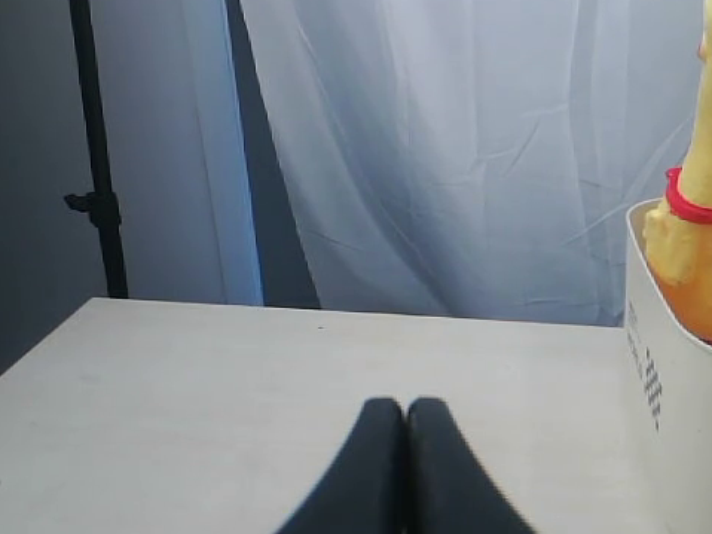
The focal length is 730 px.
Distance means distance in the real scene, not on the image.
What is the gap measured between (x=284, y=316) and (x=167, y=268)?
57.4 centimetres

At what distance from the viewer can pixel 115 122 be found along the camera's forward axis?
3.668 ft

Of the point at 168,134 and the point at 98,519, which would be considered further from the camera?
the point at 168,134

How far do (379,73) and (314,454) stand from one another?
1.437 feet

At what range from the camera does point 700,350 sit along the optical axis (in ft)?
1.19

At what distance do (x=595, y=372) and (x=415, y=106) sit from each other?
34.8cm

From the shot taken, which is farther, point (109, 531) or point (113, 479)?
point (113, 479)

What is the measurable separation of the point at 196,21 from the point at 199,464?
0.68 metres

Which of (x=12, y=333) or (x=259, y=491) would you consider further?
(x=12, y=333)

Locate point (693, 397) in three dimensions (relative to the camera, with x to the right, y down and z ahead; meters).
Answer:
(0.179, 0.069, 0.381)

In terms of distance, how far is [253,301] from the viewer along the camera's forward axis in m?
1.16

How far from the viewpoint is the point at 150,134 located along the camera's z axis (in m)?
1.11

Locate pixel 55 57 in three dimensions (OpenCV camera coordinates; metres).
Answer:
(-0.435, -0.306, 1.096)

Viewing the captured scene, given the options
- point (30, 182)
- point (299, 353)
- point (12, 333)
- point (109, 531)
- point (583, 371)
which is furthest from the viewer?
point (12, 333)

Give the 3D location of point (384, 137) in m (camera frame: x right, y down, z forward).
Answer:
(0.033, -0.149, 0.835)

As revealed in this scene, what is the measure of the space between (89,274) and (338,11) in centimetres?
70.0

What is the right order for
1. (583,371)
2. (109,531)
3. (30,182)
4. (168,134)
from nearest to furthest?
(109,531)
(583,371)
(168,134)
(30,182)

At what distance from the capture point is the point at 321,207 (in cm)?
96.9

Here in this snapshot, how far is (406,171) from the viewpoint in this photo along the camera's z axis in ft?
2.76

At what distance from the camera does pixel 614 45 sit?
678mm

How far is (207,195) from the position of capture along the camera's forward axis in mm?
1134

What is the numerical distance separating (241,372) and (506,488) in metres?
0.25

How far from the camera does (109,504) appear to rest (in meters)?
0.49
